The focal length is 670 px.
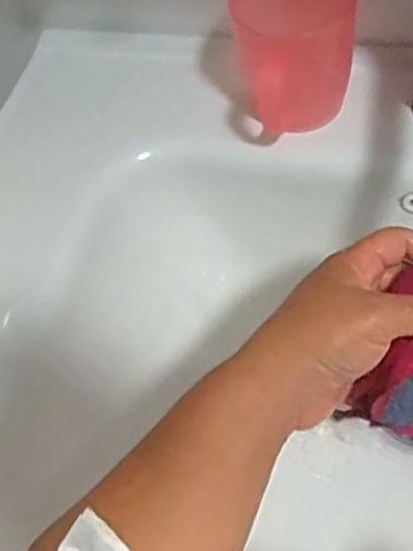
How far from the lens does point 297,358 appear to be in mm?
337

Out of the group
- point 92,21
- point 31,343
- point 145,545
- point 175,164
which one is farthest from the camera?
point 92,21

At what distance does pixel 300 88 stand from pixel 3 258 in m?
0.239

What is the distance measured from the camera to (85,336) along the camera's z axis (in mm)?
459

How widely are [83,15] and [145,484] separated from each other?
421 mm

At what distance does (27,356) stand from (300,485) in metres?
0.213

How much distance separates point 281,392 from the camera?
1.100 feet

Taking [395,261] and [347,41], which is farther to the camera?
[347,41]

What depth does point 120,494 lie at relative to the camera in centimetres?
31.5

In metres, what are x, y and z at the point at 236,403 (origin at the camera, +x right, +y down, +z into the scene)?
(0.015, 0.060, 0.336)

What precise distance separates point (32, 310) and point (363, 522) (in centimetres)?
26.9

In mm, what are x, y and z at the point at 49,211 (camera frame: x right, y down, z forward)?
(-113, -48, 478)

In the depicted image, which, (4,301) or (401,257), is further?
(4,301)

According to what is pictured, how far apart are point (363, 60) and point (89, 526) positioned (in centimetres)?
38.8

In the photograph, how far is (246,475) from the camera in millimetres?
328

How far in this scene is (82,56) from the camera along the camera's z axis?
0.562 metres

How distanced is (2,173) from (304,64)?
0.234 meters

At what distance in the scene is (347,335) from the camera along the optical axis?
1.101 ft

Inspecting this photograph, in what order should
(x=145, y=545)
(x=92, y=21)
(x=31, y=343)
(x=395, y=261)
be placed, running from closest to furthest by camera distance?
(x=145, y=545) < (x=395, y=261) < (x=31, y=343) < (x=92, y=21)

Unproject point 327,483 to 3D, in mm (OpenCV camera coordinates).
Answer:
(86, 144, 504)

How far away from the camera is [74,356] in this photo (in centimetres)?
45.4

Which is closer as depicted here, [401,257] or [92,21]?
[401,257]

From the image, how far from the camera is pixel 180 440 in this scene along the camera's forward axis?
1.081ft
